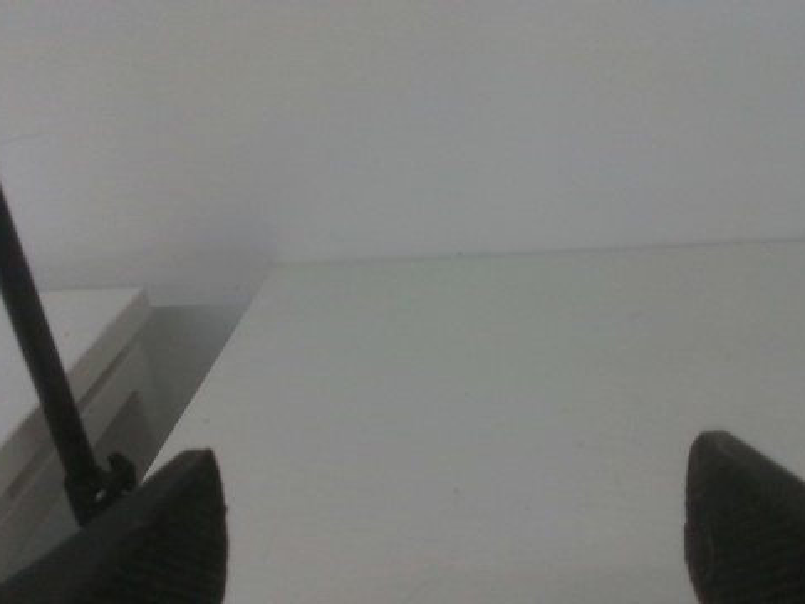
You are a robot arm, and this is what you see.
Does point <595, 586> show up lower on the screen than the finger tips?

yes

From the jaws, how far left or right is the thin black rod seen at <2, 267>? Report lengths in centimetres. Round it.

23 centimetres left

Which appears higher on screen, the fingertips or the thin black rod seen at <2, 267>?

the thin black rod seen at <2, 267>

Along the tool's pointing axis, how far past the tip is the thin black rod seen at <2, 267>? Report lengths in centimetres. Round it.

approx. 29 centimetres

